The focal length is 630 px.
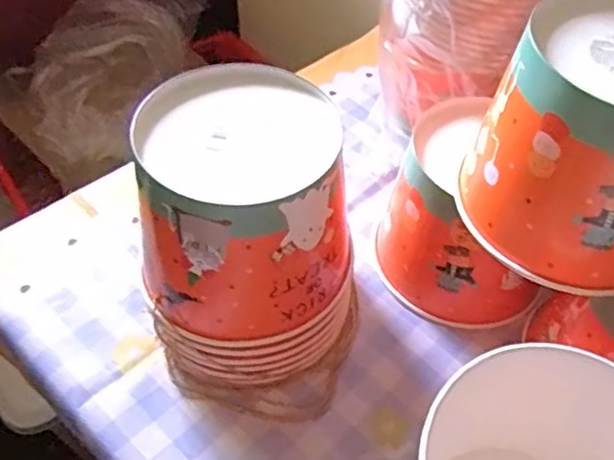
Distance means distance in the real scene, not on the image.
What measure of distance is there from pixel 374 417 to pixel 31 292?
0.306m

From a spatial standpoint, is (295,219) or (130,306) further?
(130,306)

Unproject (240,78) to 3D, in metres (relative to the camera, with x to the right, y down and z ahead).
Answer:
(-0.046, -0.107, 0.451)

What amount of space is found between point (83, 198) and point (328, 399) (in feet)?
1.026

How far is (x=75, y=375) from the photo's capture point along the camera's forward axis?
1.672 ft

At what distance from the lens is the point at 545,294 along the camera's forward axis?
1.703 feet

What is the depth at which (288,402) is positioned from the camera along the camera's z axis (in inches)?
19.37

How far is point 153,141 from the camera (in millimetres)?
410

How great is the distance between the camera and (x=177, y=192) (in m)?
0.378

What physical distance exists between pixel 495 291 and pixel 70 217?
395 mm

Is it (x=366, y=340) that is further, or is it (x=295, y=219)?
(x=366, y=340)

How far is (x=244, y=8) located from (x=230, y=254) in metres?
0.930

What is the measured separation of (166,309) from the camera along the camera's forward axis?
462 mm

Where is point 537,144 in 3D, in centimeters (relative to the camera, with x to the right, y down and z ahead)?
(13.4, -5.0, 35.6)

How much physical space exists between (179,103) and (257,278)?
13.0cm

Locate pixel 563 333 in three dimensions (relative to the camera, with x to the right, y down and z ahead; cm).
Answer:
(19.5, 7.9, 46.4)

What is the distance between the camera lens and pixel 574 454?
425mm

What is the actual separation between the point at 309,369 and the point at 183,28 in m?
0.743

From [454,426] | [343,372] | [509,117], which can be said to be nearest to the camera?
[509,117]

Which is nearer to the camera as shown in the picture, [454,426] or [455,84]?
[454,426]

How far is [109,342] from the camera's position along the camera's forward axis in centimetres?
52.8

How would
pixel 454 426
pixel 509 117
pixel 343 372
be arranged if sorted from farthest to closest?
pixel 343 372, pixel 454 426, pixel 509 117

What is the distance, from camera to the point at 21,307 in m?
0.547
